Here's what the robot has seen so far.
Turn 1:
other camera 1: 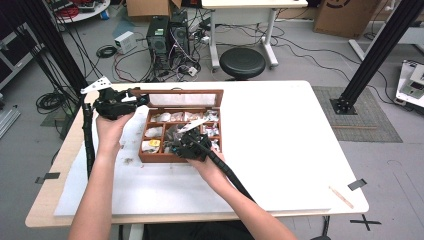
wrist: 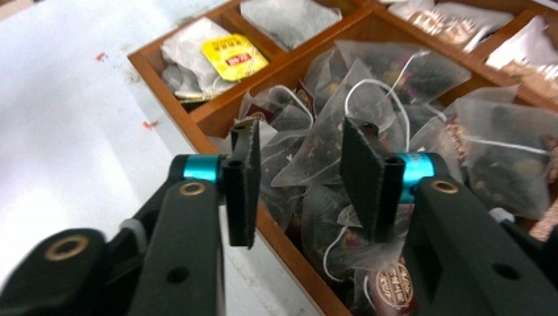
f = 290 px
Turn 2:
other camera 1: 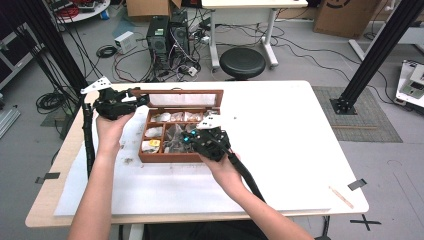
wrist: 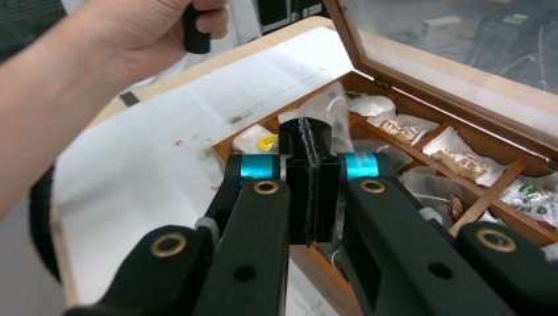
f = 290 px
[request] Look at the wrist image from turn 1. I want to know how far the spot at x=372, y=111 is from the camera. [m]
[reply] Its depth is about 0.124 m.
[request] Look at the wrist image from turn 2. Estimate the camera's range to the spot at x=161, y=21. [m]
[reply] Its depth is about 0.204 m.
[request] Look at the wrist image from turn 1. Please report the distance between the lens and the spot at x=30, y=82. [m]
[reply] I'd say 0.233 m.
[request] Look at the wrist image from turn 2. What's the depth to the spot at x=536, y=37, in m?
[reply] The depth is 0.148 m.
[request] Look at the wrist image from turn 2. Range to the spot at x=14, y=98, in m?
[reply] It's about 0.192 m away.
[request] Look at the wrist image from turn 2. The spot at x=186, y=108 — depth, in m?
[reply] About 0.409 m.
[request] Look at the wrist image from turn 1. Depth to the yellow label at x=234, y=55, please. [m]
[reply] 0.153 m, roughly.
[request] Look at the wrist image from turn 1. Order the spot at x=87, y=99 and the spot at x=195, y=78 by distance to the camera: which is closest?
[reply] The spot at x=195, y=78, I think.
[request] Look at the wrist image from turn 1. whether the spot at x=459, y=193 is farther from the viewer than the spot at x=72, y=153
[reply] no
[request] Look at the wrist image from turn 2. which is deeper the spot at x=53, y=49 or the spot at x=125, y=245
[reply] The spot at x=125, y=245 is the farther one.
